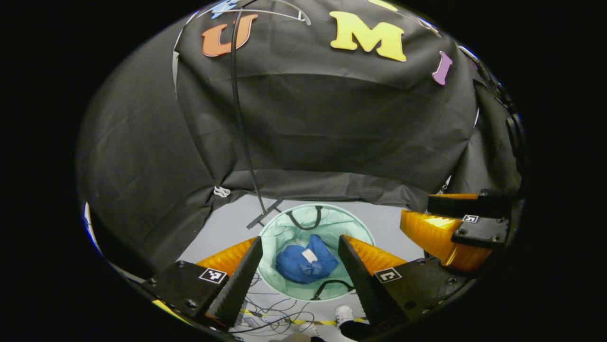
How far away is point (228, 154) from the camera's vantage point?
0.875 meters

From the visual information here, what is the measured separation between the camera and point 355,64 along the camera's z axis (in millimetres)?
414

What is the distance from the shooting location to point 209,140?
77.0 cm

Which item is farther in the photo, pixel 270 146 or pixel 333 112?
pixel 270 146

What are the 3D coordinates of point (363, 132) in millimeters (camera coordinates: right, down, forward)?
(283, -224, 644)

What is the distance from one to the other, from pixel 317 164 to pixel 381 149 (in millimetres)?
361

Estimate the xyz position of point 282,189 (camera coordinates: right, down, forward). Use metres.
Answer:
(-0.135, 0.109, 0.991)

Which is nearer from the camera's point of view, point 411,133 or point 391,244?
point 411,133

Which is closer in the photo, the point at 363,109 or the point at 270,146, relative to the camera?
the point at 363,109

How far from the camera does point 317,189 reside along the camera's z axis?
0.952 meters

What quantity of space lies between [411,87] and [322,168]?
68.7cm

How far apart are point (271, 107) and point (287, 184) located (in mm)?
548

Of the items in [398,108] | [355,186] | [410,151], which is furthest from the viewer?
[355,186]

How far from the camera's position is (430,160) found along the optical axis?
2.180 feet

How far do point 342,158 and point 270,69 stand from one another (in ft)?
1.981

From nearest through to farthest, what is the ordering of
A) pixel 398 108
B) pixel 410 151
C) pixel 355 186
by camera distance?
1. pixel 398 108
2. pixel 410 151
3. pixel 355 186

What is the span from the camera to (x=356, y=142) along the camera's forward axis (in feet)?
2.265

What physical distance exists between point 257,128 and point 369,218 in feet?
3.009

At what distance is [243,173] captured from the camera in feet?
3.222

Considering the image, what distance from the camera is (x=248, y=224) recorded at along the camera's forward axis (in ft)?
3.022

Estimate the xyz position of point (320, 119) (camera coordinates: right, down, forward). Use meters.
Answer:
(0.079, -0.273, 0.626)

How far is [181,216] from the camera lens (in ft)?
2.798

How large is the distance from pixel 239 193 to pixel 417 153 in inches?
48.56
